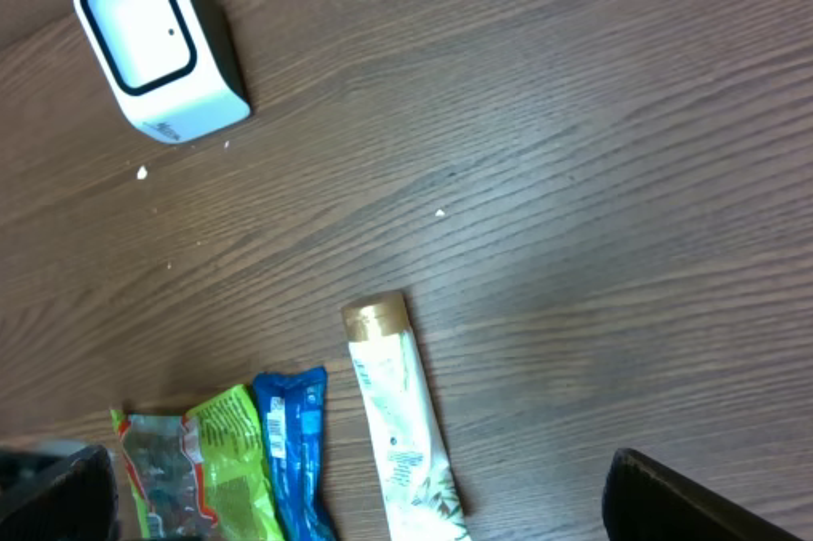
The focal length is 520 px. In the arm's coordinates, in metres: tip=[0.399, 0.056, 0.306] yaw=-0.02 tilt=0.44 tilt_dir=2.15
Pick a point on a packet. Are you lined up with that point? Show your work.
Packet: at (431, 538)
Where the gripper would land: (465, 305)
Offset right in the image ≈ -0.020 m
Offset up in the image ≈ -0.170 m
Image right, in the arm's axes = (cos(yaw), sin(yaw)) = (cos(-0.02), sin(-0.02)) = (1.000, -0.020)
Image up, in the arm's axes = (-sin(yaw), cos(yaw)) = (0.020, 1.000)
Move = offset right * image right + offset up * image up = -0.020 * (1.000, -0.020) + (-0.170) * (0.020, 1.000) = (-0.023, -0.170) m
Goal = tip + move = (0.399, 0.056) + (-0.023, -0.170) = (0.376, -0.114) m
Distance to move = sqrt((-0.023)^2 + (-0.170)^2) = 0.172 m
Lined up (within 0.02 m)? 0.172 >= 0.02, so no
